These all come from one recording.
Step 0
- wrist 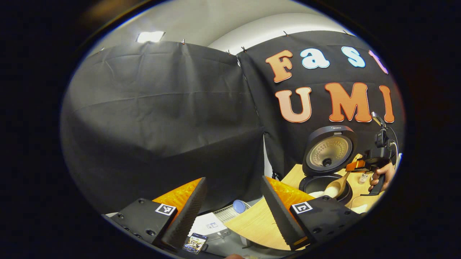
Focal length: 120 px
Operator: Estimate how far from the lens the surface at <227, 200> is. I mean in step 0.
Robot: 100.9 cm
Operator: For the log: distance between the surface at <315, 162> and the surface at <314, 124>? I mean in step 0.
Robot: 48.4 cm
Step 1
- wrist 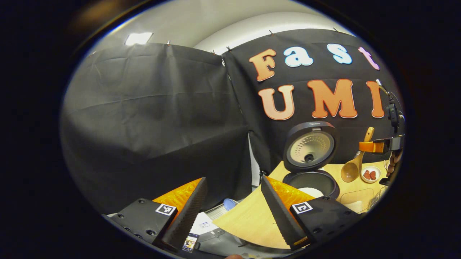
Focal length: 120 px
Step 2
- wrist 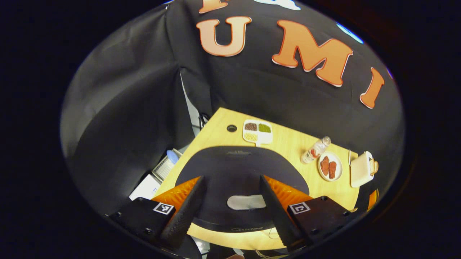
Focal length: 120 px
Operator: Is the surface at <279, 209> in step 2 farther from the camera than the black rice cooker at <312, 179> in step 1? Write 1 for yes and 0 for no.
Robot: 0
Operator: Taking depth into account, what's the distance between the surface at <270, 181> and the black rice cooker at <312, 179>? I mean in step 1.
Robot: 45.4 cm
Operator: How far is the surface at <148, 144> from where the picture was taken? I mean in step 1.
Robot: 47.6 cm
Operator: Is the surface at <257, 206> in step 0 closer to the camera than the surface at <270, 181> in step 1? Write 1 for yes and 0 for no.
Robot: 0
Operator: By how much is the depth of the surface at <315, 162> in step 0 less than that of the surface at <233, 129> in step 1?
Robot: 67.0 cm
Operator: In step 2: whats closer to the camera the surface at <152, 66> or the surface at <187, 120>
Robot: the surface at <152, 66>
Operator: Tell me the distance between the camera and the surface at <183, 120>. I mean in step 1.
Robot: 67.3 cm
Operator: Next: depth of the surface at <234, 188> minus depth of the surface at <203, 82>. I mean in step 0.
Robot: 27.1 cm
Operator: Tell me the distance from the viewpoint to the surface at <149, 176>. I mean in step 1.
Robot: 45.8 cm
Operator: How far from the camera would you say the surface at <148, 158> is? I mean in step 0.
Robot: 43.8 cm
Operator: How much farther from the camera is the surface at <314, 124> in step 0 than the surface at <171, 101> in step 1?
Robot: 9.9 cm
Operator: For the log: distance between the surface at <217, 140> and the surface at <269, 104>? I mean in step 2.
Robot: 35.7 cm
